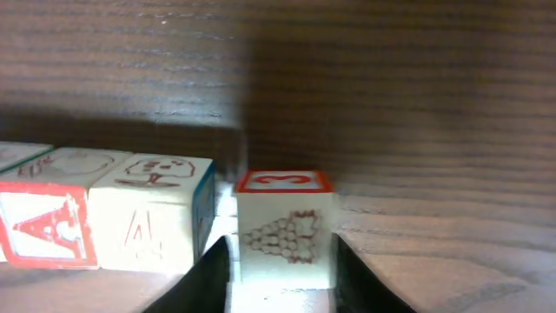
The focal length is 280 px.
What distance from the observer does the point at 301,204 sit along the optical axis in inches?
3.23

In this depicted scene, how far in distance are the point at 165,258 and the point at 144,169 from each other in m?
0.030

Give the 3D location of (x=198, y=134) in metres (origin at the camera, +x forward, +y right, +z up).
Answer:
(0.106, -0.029, 0.008)

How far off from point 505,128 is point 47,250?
16.3 centimetres

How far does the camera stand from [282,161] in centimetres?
10.9

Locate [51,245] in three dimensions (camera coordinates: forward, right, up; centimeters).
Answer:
(8.7, -7.0, -2.8)

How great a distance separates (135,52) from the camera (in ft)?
0.315

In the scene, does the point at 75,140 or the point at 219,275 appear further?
the point at 75,140

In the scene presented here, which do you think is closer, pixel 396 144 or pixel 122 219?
pixel 122 219

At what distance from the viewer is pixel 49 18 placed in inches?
3.65

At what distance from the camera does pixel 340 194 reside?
0.114m

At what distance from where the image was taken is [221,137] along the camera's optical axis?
0.106 metres

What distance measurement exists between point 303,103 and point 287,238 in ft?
0.156

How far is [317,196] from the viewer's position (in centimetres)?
8.2

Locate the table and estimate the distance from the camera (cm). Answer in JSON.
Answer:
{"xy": [417, 103], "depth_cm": 10.1}

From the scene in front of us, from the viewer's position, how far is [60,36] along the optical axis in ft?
0.310

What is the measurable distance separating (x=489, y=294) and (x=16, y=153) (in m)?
0.204

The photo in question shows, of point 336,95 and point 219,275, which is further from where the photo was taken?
point 336,95
